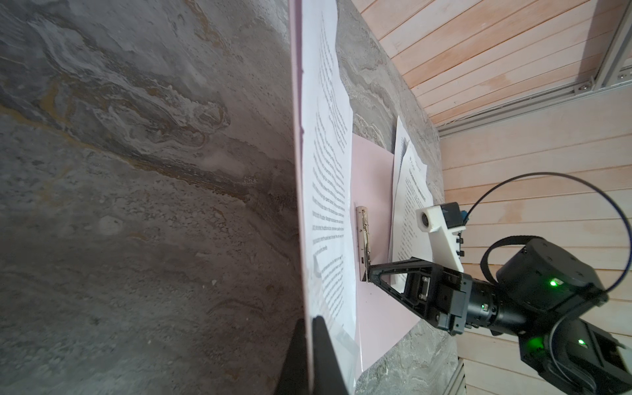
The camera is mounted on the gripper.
(1) How far are the gripper fingertips from the pale pink folder? Use inches.
Solution: approx 12 inches
